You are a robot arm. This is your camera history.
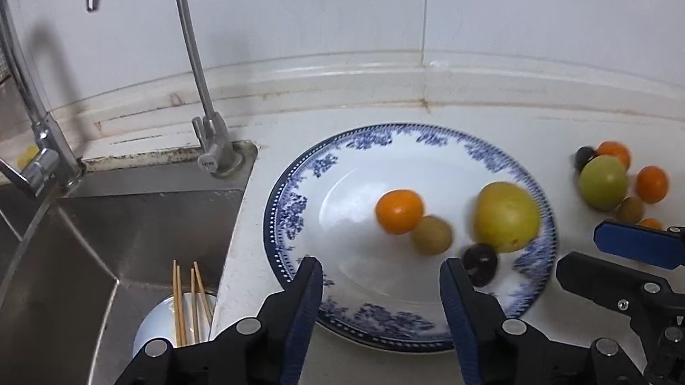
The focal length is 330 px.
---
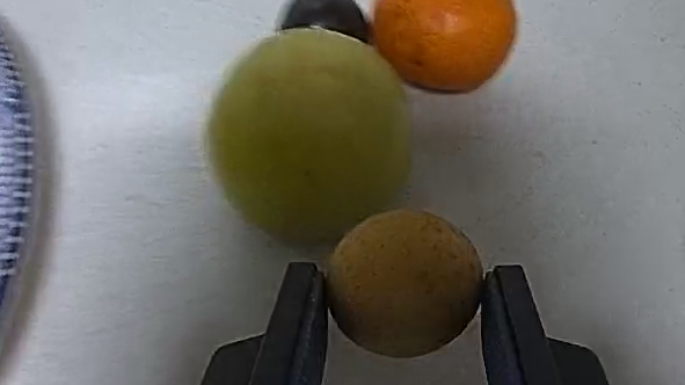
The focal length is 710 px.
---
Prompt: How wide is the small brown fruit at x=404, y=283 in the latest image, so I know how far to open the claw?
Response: 2.7 cm, roughly.

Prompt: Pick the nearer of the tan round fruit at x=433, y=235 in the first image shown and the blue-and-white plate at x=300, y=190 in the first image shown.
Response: The nearer one is the tan round fruit.

